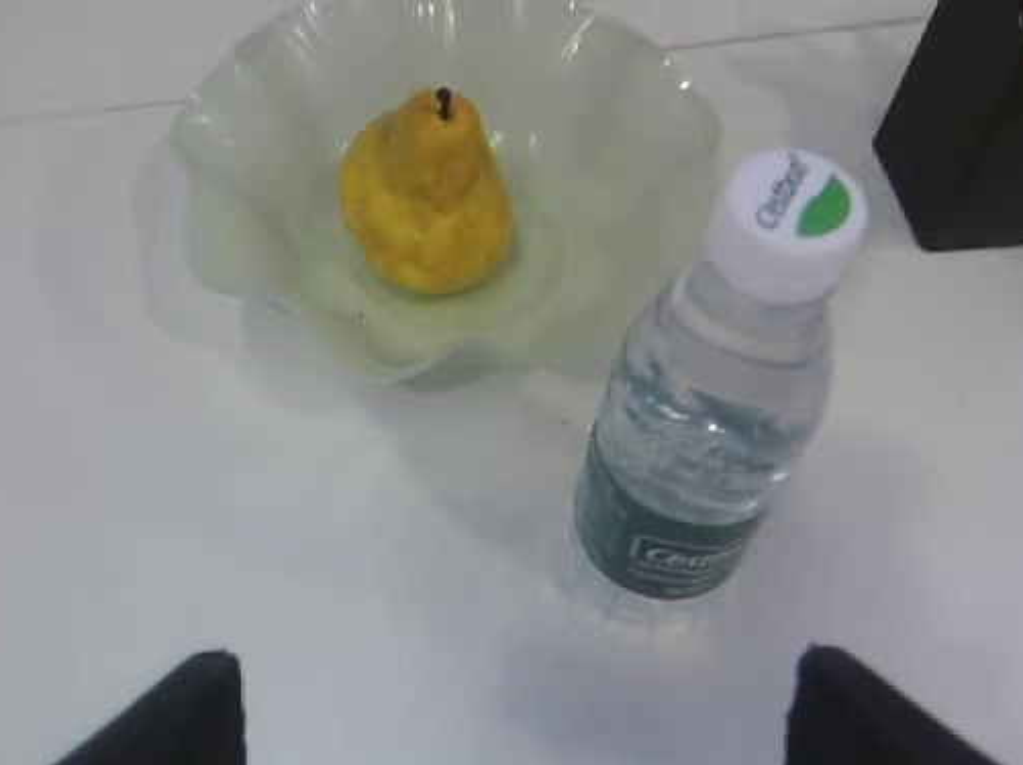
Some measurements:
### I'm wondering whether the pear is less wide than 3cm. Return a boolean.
false

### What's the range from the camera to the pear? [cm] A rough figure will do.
37cm

